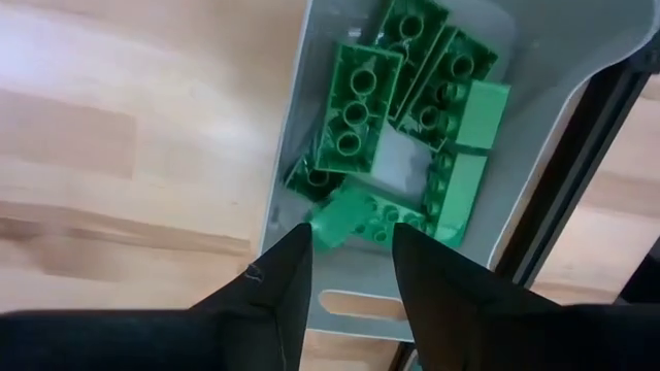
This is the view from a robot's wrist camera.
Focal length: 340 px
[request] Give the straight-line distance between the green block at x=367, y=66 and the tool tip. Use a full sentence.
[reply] The green block at x=367, y=66 is located 0.095 meters from the end effector's fingertips.
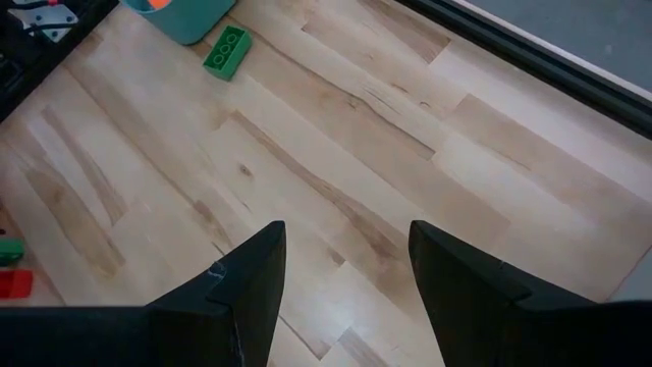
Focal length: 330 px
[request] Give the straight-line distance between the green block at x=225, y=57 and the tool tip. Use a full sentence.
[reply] The green block at x=225, y=57 is located 0.377 meters from the end effector's fingertips.
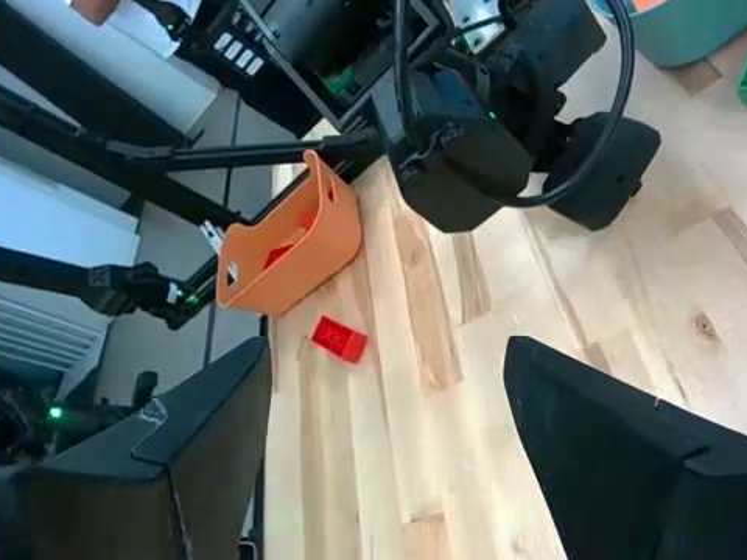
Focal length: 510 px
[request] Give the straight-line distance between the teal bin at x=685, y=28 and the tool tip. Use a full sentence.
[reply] The teal bin at x=685, y=28 is located 0.370 meters from the end effector's fingertips.
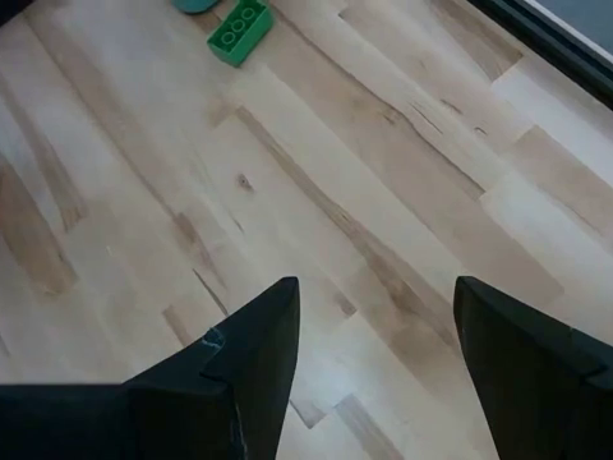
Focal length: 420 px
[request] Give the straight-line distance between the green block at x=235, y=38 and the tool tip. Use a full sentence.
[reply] The green block at x=235, y=38 is located 0.374 meters from the end effector's fingertips.
